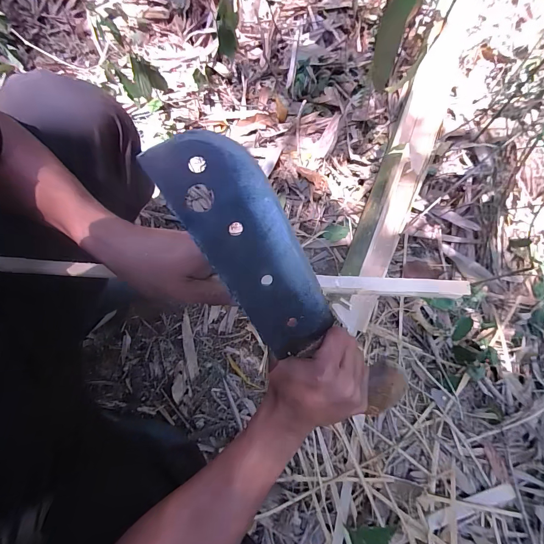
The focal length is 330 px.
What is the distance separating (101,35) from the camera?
87.3cm

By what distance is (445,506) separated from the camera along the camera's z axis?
2.328 feet

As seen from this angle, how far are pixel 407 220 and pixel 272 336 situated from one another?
0.635m

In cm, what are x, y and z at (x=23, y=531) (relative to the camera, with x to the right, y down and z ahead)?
(-26.0, 27.2, 34.4)

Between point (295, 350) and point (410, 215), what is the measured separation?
633 mm

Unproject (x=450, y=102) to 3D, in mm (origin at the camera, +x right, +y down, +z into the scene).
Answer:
(486, -462, 893)

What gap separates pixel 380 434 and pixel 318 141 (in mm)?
700

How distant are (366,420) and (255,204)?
671mm

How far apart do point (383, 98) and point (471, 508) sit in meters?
0.993

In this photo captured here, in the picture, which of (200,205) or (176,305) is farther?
(176,305)

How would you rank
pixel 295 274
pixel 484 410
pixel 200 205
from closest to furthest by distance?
pixel 200 205 < pixel 295 274 < pixel 484 410

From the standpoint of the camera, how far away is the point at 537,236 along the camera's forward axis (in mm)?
1041

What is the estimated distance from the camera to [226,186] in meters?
0.234

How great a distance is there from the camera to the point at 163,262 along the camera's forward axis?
0.280m

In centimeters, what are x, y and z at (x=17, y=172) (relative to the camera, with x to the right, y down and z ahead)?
(-22.4, -8.8, 28.9)

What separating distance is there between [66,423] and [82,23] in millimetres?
978

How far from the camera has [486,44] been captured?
37.59 inches

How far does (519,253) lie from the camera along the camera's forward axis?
0.913 metres

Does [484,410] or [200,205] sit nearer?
[200,205]

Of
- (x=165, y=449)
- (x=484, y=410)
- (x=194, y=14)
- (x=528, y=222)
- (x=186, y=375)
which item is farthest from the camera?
(x=528, y=222)

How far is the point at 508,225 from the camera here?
3.135 feet

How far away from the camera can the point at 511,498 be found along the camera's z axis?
2.370 ft

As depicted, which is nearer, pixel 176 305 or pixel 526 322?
pixel 176 305
